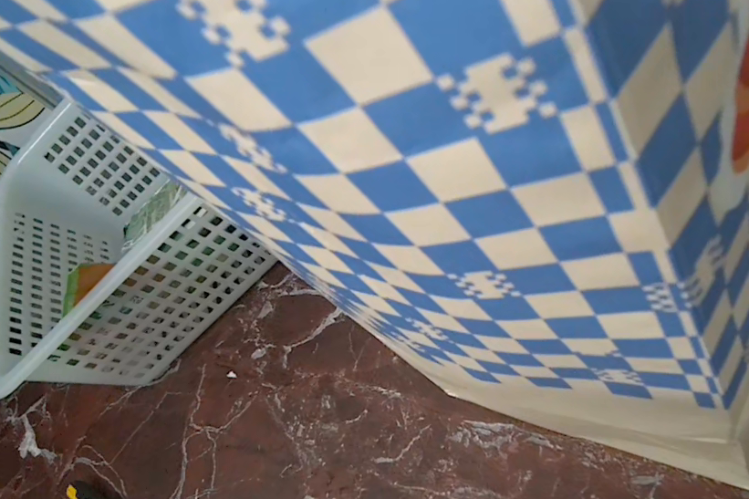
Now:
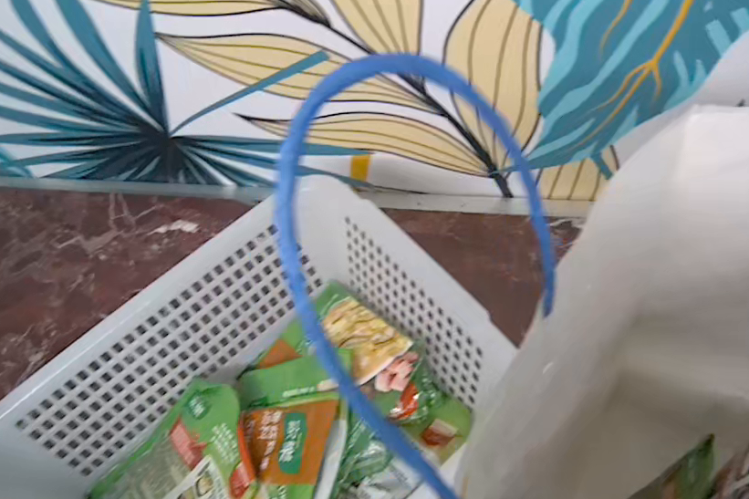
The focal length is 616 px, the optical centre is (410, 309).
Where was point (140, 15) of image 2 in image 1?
out of view
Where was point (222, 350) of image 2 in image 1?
hidden
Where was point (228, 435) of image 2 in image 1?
hidden
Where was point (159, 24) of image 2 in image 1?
out of view
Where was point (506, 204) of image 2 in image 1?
out of view
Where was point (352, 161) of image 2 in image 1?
out of view
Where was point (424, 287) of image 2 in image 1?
out of view
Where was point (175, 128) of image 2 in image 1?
out of view
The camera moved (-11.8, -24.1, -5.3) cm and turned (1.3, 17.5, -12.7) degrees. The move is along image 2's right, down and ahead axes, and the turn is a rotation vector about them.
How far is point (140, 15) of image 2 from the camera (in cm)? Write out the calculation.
In image 1: out of view, so can't triangulate
Depth by eye ~ 53.2 cm
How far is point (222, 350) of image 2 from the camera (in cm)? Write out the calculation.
In image 1: hidden, so can't triangulate
Depth by eye ~ 53.0 cm
